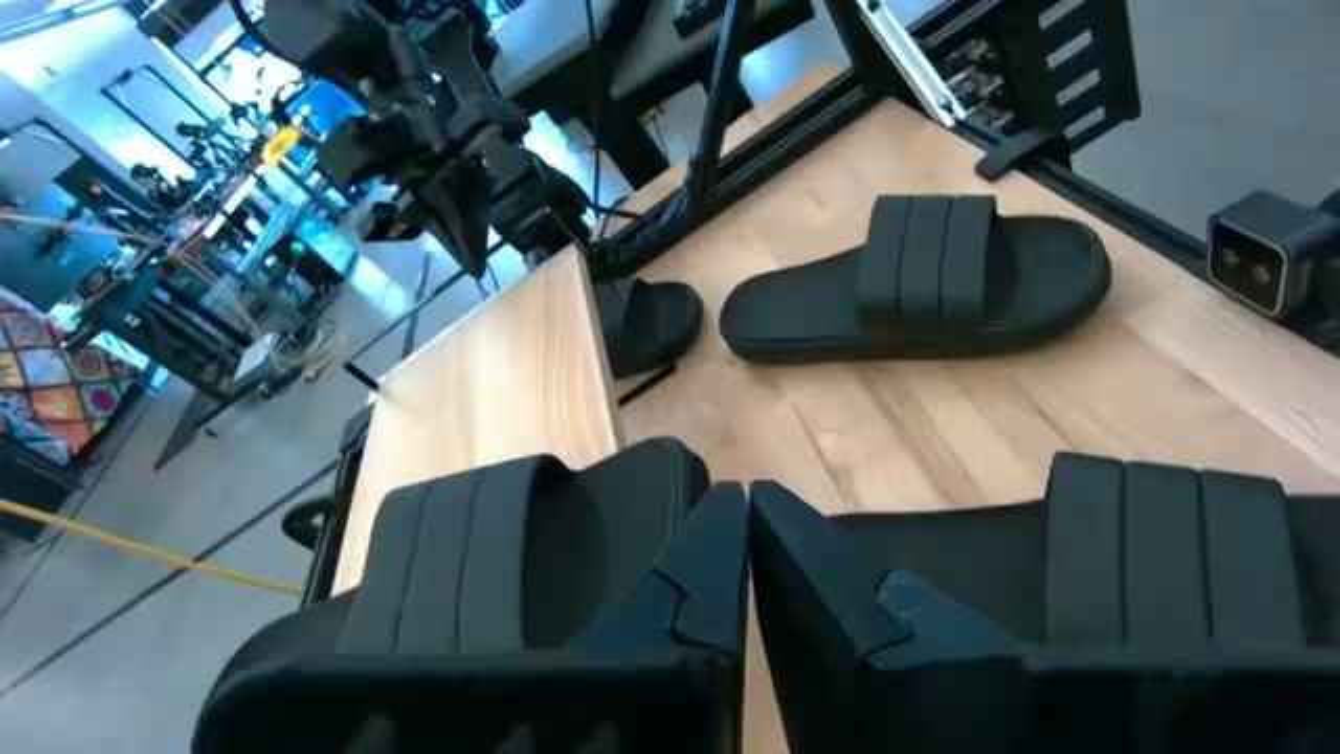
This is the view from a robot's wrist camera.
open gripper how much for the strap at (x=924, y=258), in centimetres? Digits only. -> 7
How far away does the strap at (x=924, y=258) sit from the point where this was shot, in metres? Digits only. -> 0.41
